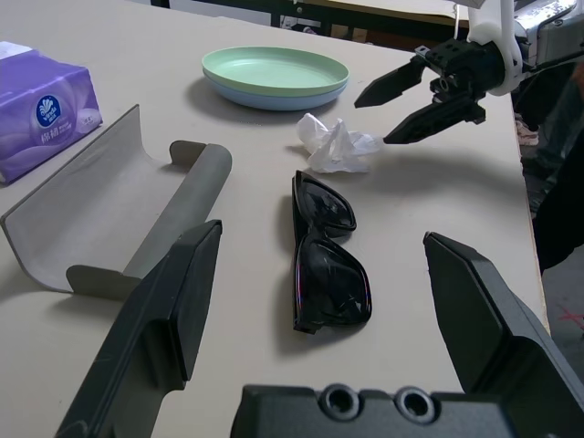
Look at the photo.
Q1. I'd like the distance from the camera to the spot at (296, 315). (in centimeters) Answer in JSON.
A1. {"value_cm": 21.4}

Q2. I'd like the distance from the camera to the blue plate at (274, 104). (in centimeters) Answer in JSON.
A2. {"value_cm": 41.9}

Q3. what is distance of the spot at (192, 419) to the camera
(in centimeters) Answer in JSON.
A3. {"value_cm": 17.9}

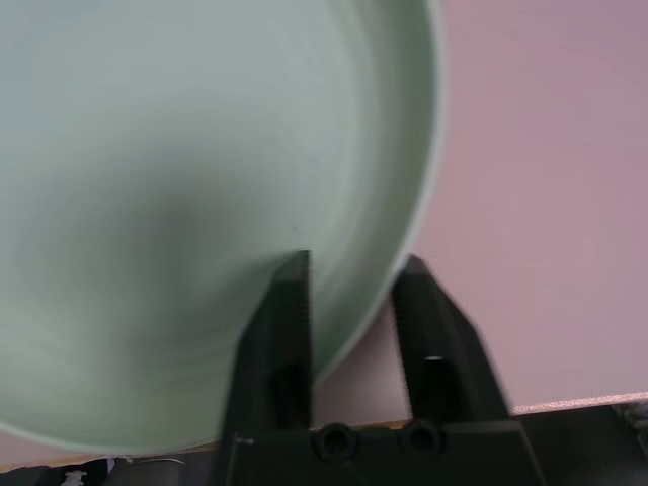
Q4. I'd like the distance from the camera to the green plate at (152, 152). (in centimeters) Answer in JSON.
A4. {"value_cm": 13.7}

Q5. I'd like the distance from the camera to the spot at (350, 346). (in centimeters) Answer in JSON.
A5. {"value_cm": 12.7}

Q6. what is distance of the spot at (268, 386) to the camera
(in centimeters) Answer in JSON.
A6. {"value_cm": 8.0}

